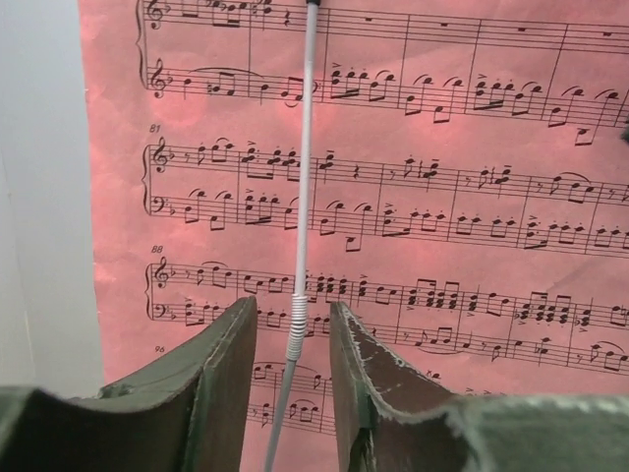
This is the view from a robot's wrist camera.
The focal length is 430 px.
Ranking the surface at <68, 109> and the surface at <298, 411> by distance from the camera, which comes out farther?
Of the two, the surface at <68, 109> and the surface at <298, 411>, the farther is the surface at <68, 109>.

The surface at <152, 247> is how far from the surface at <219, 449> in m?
The distance separating the surface at <219, 449> and the surface at <152, 247> is roughly 0.110 metres.

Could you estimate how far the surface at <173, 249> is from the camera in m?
The estimated depth of the surface at <173, 249> from the camera is 0.175 metres.

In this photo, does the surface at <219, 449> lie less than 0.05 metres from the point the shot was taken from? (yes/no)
no

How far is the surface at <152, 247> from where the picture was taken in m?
The distance from the camera to the surface at <152, 247> is 0.176 metres.

